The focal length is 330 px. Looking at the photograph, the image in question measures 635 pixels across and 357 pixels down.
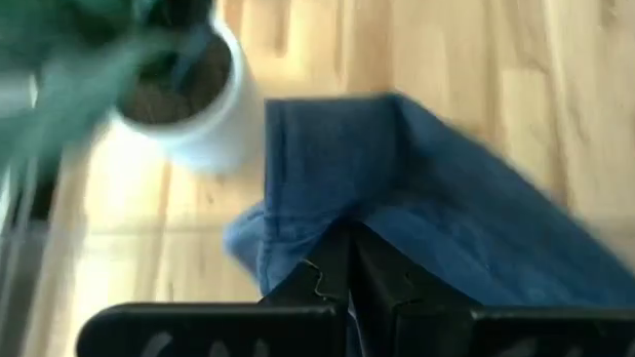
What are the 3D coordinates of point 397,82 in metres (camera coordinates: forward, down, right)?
(0.275, -0.080, 0.067)

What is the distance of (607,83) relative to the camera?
26.3 cm

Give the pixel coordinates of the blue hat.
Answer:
(443, 207)

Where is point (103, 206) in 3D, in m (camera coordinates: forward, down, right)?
(0.266, 0.023, -0.171)

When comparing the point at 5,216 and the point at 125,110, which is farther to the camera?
the point at 5,216

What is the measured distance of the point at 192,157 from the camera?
0.736 feet

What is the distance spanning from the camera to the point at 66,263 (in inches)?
10.13

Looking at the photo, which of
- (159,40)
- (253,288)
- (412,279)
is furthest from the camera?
(253,288)

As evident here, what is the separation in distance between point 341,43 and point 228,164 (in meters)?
0.14

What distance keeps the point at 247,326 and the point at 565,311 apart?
34mm

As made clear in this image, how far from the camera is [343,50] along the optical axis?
285mm

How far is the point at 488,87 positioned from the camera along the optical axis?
0.881 feet

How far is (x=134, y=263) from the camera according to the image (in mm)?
254

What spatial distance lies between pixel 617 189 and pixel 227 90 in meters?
0.29

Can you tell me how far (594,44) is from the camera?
272 mm

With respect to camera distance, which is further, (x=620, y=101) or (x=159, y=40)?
(x=620, y=101)

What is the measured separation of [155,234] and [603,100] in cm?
37.1

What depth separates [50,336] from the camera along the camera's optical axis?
0.805ft
